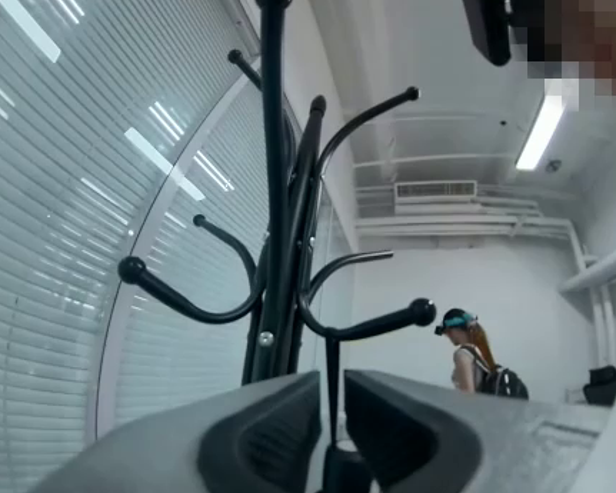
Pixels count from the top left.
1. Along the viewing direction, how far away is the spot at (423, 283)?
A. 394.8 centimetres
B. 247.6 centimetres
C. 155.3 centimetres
B. 247.6 centimetres
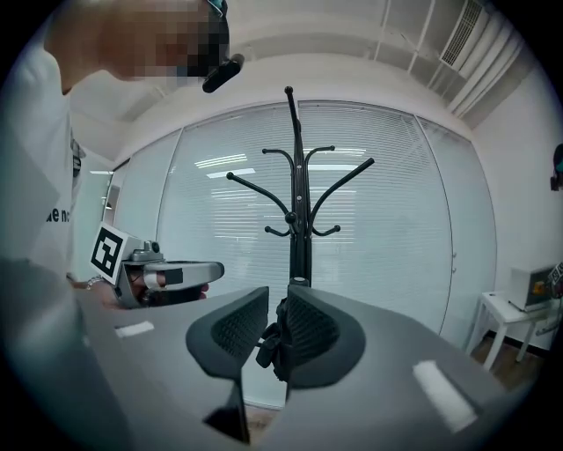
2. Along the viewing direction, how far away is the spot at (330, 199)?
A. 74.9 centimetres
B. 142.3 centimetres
A. 74.9 centimetres
